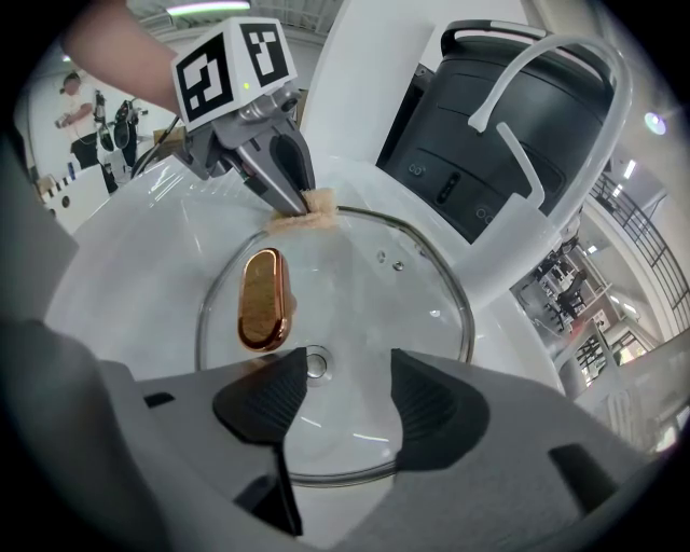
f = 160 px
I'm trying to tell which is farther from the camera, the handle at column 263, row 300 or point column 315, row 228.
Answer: point column 315, row 228
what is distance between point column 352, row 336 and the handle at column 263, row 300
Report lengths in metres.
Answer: 0.17
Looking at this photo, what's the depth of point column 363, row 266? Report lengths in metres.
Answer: 0.24
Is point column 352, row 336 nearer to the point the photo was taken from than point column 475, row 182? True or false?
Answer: True
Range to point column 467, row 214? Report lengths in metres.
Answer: 0.33
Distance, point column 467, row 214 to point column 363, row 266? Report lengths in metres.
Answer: 0.31
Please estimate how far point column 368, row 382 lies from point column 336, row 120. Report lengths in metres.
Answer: 0.58
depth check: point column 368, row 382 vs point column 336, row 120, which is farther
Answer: point column 336, row 120
